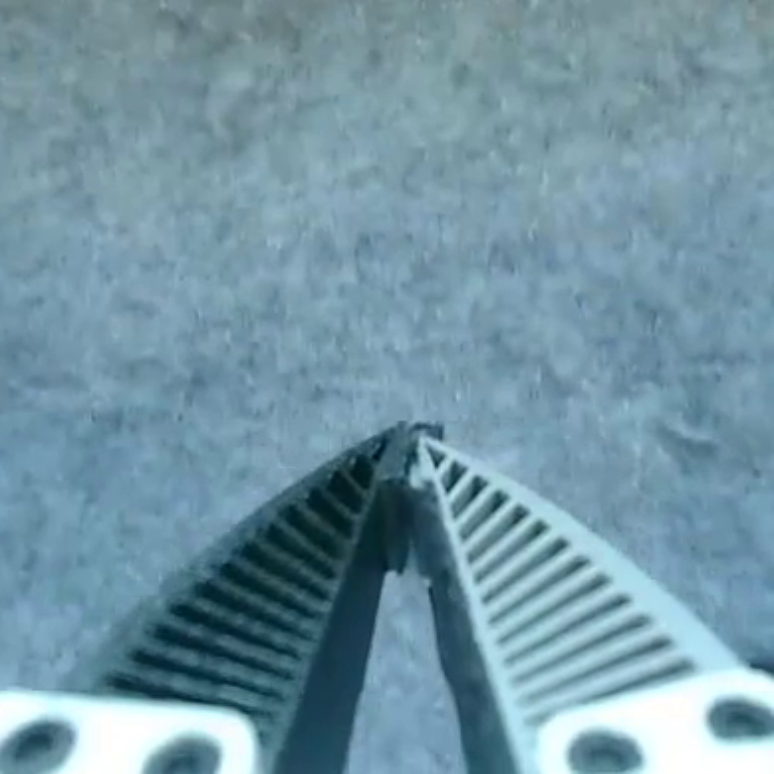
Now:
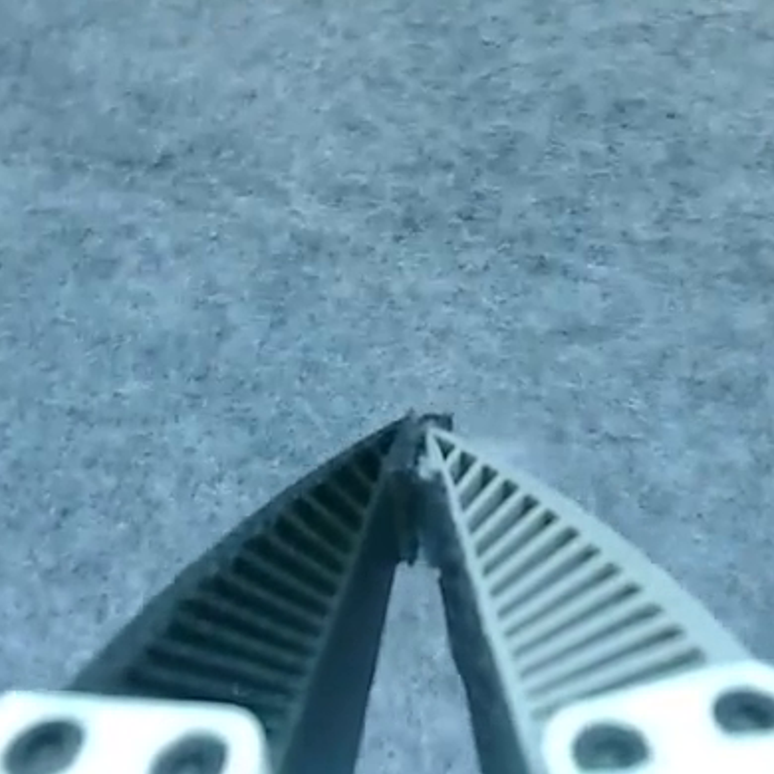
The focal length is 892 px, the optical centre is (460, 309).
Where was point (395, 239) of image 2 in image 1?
[188, 398]
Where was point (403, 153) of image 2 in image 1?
[183, 322]
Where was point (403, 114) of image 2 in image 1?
[178, 287]
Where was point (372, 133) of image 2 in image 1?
[152, 311]
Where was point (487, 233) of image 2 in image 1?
[267, 375]
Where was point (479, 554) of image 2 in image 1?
on the gripper
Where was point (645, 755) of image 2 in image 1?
on the gripper
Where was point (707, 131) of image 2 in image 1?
[442, 244]
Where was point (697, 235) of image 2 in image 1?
[449, 334]
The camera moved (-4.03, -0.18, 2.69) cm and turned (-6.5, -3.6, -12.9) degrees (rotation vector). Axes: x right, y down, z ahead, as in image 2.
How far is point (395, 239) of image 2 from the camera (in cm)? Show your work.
Match in image 1: (188, 398)
Lens distortion: small
Without the rotation = (188, 398) rotated by (6.5, 3.6, 12.9) degrees = (247, 241)
Shift in x = 247 - 395 = -148 px
Pixels from centre = 247 - 460 = -213 px
Depth = (focal length × move right - pixels from centre × move ahead) / shift = (892 × (-4.03) - (-213) × 2.69) / (-148) = (-3594.76 - (-572.97)) / (-148) = -3021.79 / (-148) = 20.4 cm
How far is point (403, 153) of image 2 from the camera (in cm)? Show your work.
Match in image 1: (183, 322)
Lens distortion: small
Without the rotation = (183, 322) rotated by (6.5, 3.6, 12.9) degrees = (256, 166)
Shift in x = 256 - 403 = -147 px
Pixels from centre = 256 - 460 = -204 px
Depth = (focal length × move right - pixels from centre × move ahead) / shift = (892 × (-4.03) - (-204) × 2.69) / (-147) = (-3594.76 - (-548.76)) / (-147) = -3046 / (-147) = 20.7 cm
